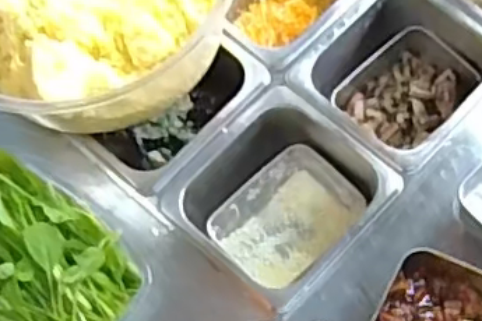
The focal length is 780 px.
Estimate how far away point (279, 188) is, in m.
0.708
